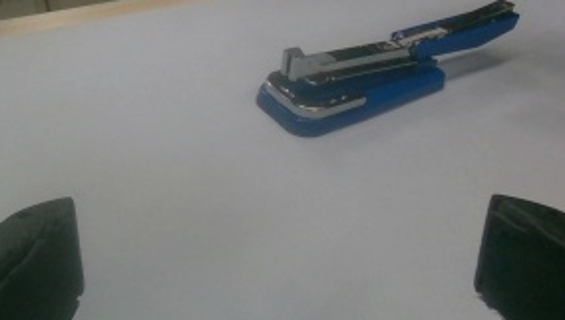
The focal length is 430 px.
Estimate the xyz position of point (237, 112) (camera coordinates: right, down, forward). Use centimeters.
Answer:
(-2.9, -3.0, 27.7)

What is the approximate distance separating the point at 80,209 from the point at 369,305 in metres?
0.137

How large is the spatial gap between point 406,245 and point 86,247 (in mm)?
144

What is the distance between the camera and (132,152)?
23.5 centimetres

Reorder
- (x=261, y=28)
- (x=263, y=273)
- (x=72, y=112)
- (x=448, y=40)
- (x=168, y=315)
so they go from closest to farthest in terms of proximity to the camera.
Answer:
(x=168, y=315), (x=263, y=273), (x=72, y=112), (x=448, y=40), (x=261, y=28)

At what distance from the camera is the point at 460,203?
0.230m

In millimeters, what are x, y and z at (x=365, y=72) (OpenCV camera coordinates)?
(51, -55, 283)

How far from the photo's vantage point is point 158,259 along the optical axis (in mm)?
179

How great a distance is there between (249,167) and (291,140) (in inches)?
1.47

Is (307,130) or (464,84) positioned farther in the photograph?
(464,84)

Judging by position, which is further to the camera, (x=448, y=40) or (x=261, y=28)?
(x=261, y=28)

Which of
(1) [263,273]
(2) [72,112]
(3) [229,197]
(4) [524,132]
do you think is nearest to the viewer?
(1) [263,273]

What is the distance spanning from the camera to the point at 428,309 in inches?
6.98

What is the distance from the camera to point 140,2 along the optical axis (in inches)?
18.72

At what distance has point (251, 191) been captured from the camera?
0.220 meters

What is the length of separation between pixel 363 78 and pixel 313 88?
0.039 metres

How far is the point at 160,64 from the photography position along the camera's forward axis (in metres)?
0.318

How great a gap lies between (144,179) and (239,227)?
0.059 meters

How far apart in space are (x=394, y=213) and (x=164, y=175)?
118 millimetres

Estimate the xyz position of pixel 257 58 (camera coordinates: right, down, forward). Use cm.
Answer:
(-2.0, -7.8, 34.0)

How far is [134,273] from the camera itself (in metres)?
0.172

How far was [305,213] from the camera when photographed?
212 millimetres
